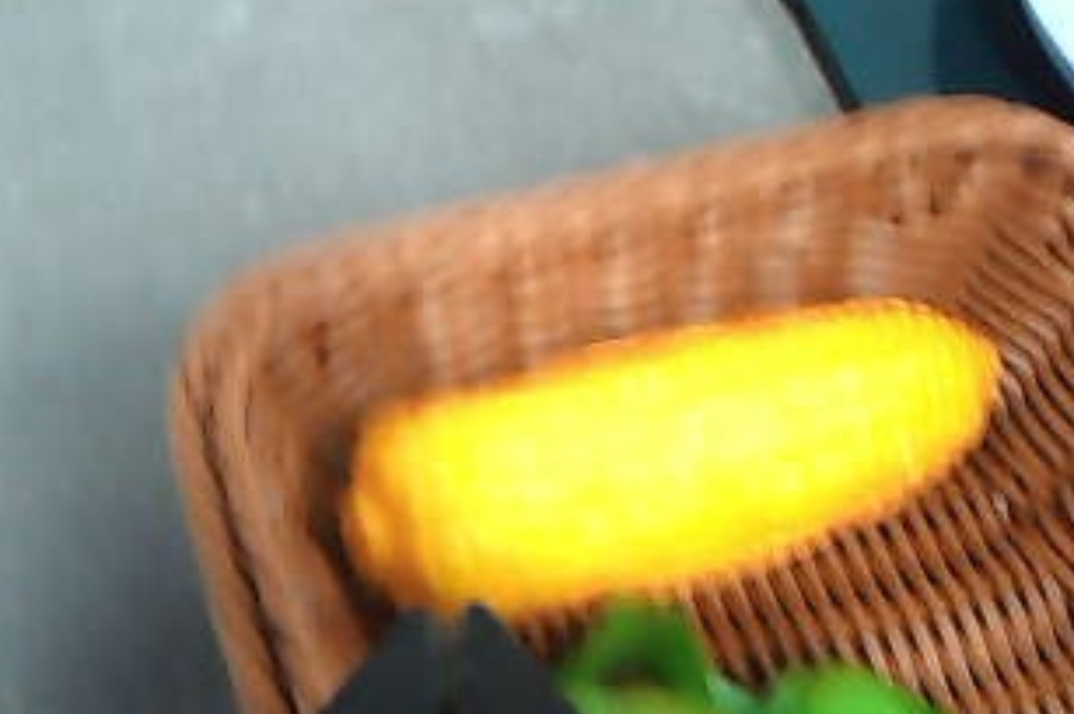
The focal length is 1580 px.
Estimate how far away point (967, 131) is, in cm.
32.8
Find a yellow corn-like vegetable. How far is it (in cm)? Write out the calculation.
Location: (669, 460)
Opposite edges: (343, 521), (990, 400)
Apparent size = √((990 − 343)² + (521 − 400)²) = 658 px
Actual size ≈ 13.0 cm
Distance from the camera = focal length × actual size ÷ apparent size = 1580 × 13.0 ÷ 658 = 31.2 cm
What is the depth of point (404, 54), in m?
0.418
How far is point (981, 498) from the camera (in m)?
0.338
